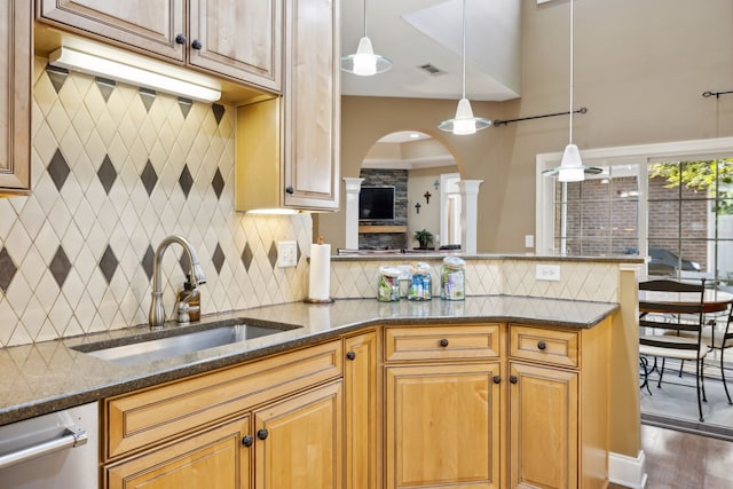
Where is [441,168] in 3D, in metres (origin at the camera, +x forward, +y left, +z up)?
(10.47, -1.56, 1.57)

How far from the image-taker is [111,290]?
1816 millimetres

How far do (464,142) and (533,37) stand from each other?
4.34 ft

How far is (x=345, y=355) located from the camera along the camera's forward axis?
197cm

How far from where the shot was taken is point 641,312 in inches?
146

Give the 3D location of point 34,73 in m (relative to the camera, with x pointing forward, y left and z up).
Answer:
(1.59, 1.05, 0.54)

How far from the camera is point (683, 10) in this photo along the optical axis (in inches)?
181

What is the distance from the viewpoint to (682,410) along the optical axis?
12.0 feet

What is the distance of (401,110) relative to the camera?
5.77 meters

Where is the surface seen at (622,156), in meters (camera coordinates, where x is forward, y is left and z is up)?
(4.89, -2.49, 0.86)

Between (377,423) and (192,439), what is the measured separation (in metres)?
0.94

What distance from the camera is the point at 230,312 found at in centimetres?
221

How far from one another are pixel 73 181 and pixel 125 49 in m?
0.48

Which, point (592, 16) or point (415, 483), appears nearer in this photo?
point (415, 483)

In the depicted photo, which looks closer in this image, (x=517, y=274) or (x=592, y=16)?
(x=517, y=274)

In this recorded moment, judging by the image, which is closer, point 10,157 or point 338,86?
point 10,157

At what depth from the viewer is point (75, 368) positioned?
1.33m

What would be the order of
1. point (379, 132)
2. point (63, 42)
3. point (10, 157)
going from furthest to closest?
point (379, 132) > point (63, 42) > point (10, 157)

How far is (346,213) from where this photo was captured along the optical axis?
5.79m

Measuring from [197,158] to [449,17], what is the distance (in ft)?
9.71

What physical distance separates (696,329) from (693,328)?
0.02 m

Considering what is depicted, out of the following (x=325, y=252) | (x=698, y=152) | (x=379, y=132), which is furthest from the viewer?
(x=379, y=132)

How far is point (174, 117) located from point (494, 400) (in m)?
1.80
